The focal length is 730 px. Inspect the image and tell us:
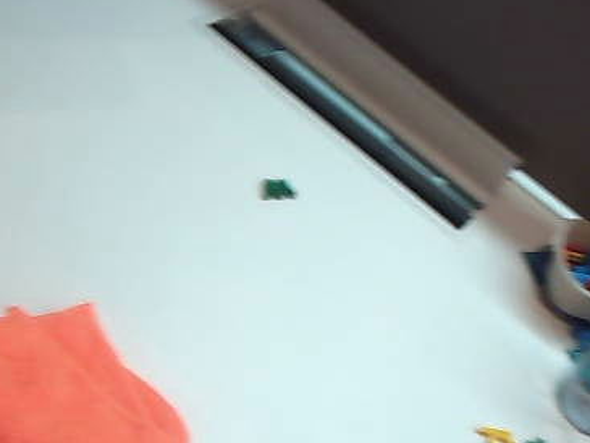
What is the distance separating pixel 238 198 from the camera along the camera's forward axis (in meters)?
0.702

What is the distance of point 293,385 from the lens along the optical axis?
0.582 metres

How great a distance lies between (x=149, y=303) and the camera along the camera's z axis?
1.951 feet

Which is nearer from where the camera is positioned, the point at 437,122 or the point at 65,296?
the point at 65,296

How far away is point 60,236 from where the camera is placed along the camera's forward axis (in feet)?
2.009

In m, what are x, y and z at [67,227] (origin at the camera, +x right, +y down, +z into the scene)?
(-0.182, 0.006, 0.621)

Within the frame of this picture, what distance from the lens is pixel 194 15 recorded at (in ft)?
2.865

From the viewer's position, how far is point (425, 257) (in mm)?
728

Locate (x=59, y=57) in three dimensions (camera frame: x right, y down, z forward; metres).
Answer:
(-0.224, -0.156, 0.756)

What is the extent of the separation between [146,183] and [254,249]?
4.42 inches

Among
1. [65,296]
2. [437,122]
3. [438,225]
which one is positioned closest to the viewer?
[65,296]

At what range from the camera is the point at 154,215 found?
656mm

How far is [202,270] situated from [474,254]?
292mm

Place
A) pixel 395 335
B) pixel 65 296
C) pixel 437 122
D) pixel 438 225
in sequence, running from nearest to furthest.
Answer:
pixel 65 296, pixel 395 335, pixel 438 225, pixel 437 122

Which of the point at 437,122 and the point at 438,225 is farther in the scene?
the point at 437,122

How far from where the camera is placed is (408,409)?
1.964 feet

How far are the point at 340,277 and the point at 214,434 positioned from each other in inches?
7.90

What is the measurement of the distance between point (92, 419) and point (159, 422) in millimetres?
45

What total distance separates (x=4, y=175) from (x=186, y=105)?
0.198m

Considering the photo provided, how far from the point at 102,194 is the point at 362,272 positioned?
238 mm

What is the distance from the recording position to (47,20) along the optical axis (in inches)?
30.94

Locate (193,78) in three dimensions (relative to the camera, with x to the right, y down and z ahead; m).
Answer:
(-0.104, -0.148, 0.799)

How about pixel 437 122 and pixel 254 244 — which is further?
pixel 437 122
